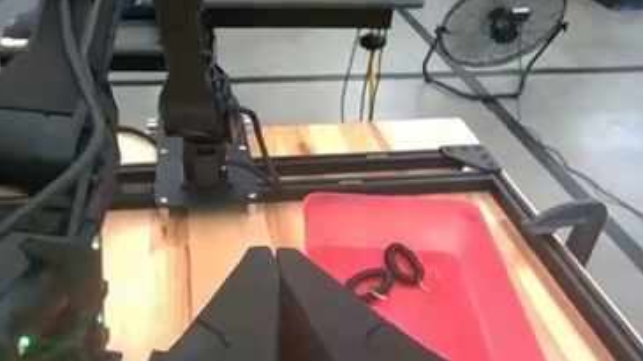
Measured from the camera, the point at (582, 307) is 24.8 inches away.
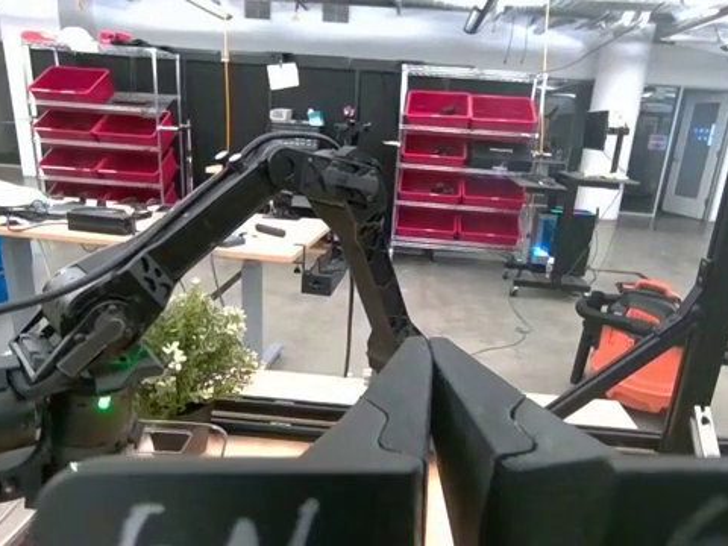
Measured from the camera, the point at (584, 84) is 183.5 inches away.
